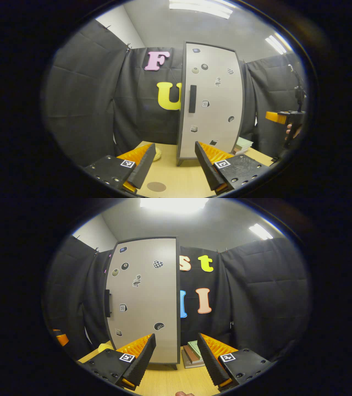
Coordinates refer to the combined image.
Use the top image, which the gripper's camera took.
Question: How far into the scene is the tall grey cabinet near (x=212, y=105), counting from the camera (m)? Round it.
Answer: 0.44 metres, roughly.

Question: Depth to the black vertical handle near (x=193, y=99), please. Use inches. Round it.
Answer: Its depth is about 17 inches.

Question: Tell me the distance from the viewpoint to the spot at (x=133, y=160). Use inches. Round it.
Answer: The camera is 3 inches from the spot at (x=133, y=160).

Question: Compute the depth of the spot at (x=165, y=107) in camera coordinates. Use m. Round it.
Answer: It's about 0.89 metres away.

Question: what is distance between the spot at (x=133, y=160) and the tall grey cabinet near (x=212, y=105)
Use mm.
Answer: Straight line: 444 millimetres.

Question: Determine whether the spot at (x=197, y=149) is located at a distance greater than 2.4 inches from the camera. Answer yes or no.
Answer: yes

